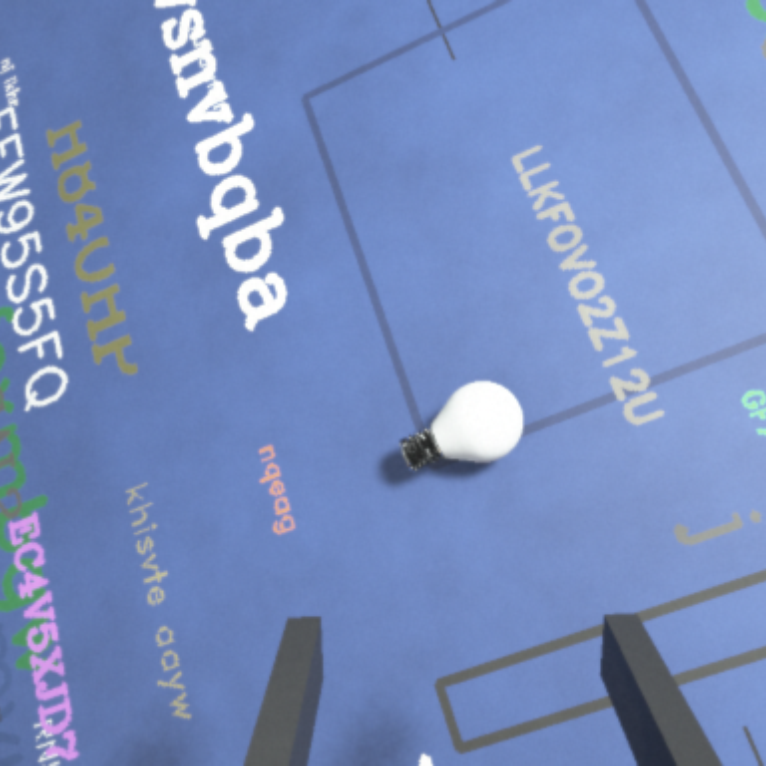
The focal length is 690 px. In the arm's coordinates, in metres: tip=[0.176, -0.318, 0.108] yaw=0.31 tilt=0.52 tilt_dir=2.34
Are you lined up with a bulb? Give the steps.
Bulb: at (467, 427)
Where the gripper would land: (520, 592)
Offset right in the picture ≈ -0.013 m
Offset up in the picture ≈ 0.058 m
Picture right, in the arm's axes = (cos(yaw), sin(yaw)) = (cos(0.31), sin(0.31)) = (0.952, 0.305)
Picture up, in the arm's axes = (-sin(yaw), cos(yaw)) = (-0.305, 0.952)
Move = offset right × picture right + offset up × picture up = -0.013 × (0.952, 0.305) + 0.058 × (-0.305, 0.952) = (-0.030, 0.051) m
Target = tip + move = (0.176, -0.318) + (-0.030, 0.051) = (0.146, -0.267) m
Distance to move = √((-0.030)² + 0.051²) = 0.059 m
Lined up (within 0.02 m)? 0.059 ≥ 0.02, so no
